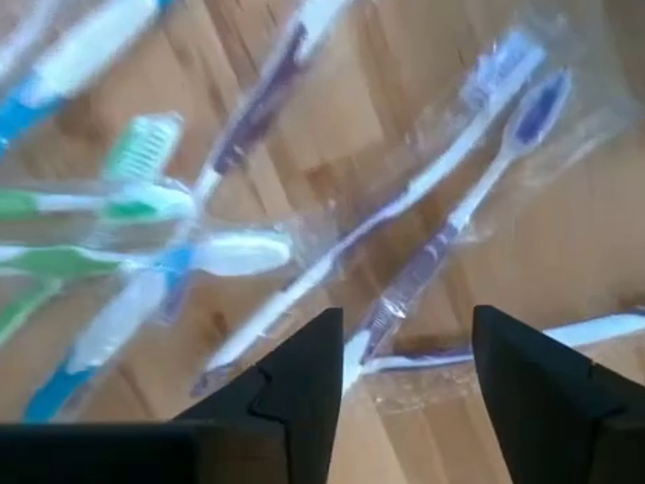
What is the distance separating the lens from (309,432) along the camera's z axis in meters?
0.070

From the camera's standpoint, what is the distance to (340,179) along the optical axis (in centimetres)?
16.5

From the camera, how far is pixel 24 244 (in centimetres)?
19.2

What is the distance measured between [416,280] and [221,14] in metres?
0.119

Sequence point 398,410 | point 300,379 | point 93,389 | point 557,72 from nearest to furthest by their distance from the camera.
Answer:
1. point 300,379
2. point 557,72
3. point 398,410
4. point 93,389

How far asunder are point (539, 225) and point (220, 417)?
0.133 meters

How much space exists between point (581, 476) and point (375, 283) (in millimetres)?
112

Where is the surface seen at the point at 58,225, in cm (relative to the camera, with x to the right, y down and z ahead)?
(-10.2, -0.6, 18.8)

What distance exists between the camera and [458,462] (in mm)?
169

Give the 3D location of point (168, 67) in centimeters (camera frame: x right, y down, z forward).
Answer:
(-5.6, -6.4, 17.3)

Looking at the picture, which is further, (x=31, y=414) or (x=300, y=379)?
(x=31, y=414)

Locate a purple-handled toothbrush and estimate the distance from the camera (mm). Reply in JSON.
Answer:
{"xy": [437, 256], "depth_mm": 161}

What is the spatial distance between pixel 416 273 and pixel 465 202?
31 mm

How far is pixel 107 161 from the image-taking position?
180 millimetres

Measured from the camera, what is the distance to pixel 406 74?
0.157 m

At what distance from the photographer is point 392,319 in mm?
167

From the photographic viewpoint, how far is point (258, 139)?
168 mm

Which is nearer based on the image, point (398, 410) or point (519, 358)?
point (519, 358)
